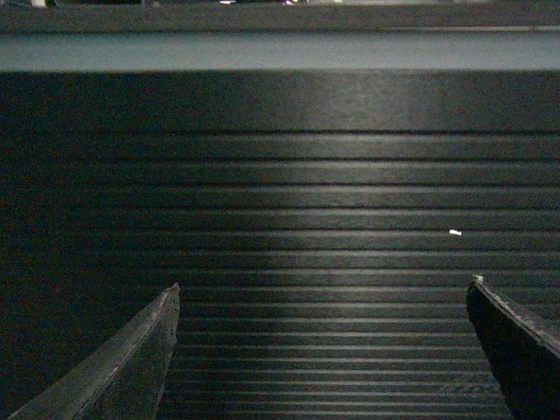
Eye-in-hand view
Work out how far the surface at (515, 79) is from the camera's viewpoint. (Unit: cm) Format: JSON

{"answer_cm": 26.8}

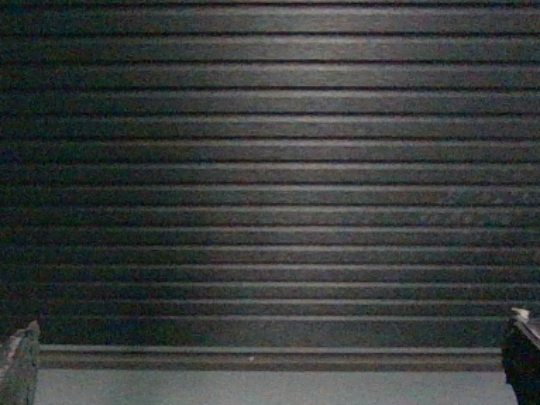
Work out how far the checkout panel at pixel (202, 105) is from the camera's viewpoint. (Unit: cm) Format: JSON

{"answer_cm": 47.8}

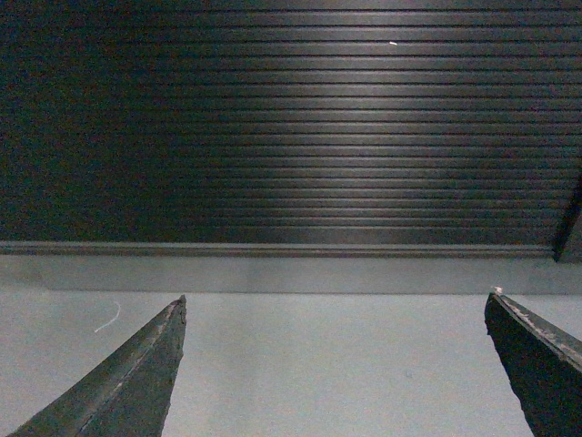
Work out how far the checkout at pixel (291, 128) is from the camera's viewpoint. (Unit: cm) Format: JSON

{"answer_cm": 68.8}

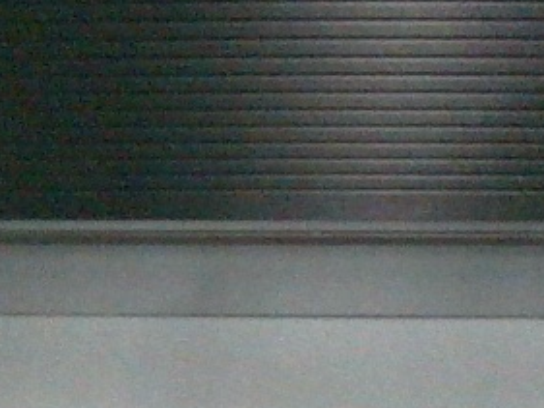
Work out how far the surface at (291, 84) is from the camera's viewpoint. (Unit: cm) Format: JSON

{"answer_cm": 102.2}

